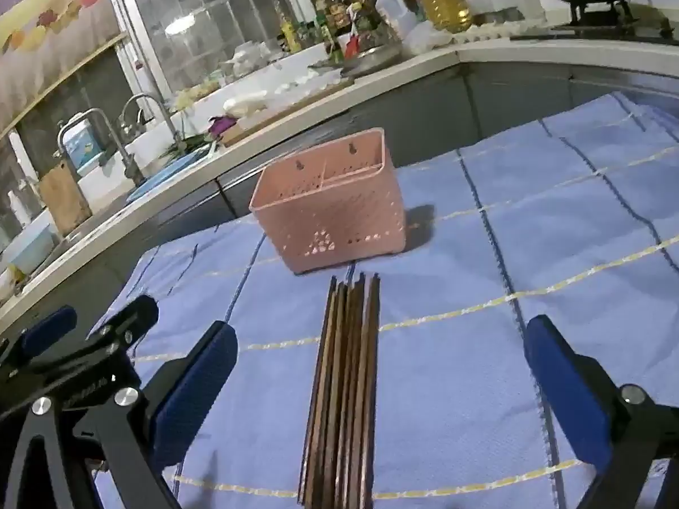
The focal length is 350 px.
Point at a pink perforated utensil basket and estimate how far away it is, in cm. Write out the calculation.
Position in the image: (329, 204)
Edges: (261, 225), (398, 186)
Size in pixels = sqrt((398 - 261)^2 + (225 - 186)^2) = 142 px
True size ≈ 16.3 cm
Depth = focal length * true size / size in pixels = 350 * 16.3 / 142 = 40.2 cm
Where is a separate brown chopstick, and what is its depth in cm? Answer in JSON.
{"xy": [338, 452], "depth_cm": 22.5}
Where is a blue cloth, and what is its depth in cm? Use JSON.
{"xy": [606, 185], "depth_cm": 35.3}
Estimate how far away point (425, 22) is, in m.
1.005
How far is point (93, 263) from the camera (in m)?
0.685
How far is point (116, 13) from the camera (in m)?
0.889
